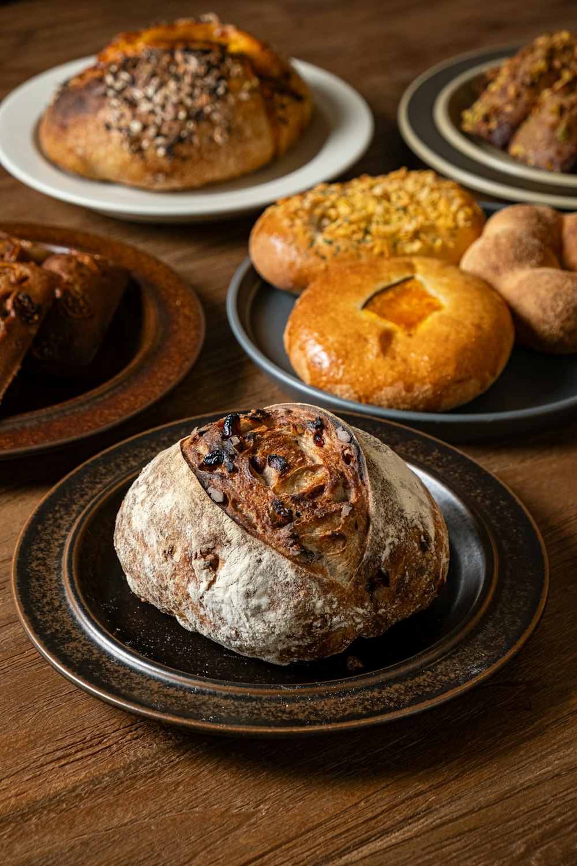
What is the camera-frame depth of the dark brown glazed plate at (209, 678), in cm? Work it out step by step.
Edges: (13, 574), (549, 574)
Actual span across the line of sight ≈ 23.7 cm
Span in pixels = 549 - 13 = 536 px
Focal length ≈ 1980 px
Distance from the camera = focal length * actual span / span in pixels = 1980 * 23.7 / 536 = 87.5 cm
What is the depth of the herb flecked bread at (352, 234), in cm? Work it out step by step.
Edges: (248, 251), (482, 209)
Actual span across the line of sight ≈ 12.9 cm
Span in pixels = sqrt((482 - 248)^2 + (251 - 209)^2) = 238 px
Distance from the camera = focal length * actual span / span in pixels = 1980 * 12.9 / 238 = 107.3 cm
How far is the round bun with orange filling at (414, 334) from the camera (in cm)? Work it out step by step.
Edges: (284, 334), (515, 334)
Actual span across the line of sight ≈ 11.7 cm
Span in pixels = 515 - 284 = 231 px
Distance from the camera = focal length * actual span / span in pixels = 1980 * 11.7 / 231 = 100.3 cm
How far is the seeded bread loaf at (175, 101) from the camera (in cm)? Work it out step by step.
Edges: (40, 144), (302, 79)
Actual span across the line of sight ≈ 15.8 cm
Span in pixels = sqrt((302 - 40)^2 + (144 - 79)^2) = 270 px
Distance from the camera = focal length * actual span / span in pixels = 1980 * 15.8 / 270 = 115.9 cm
